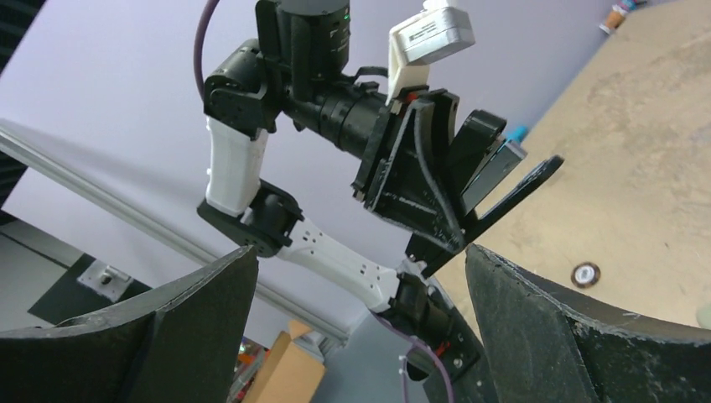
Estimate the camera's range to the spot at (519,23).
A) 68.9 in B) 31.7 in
B
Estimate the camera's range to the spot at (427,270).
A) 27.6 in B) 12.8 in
B
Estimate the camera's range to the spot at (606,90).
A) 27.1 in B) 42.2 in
A
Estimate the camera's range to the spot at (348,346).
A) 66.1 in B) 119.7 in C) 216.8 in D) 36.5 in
D
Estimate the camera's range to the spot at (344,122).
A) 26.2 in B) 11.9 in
B
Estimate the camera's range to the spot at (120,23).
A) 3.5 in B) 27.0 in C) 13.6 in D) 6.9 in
B
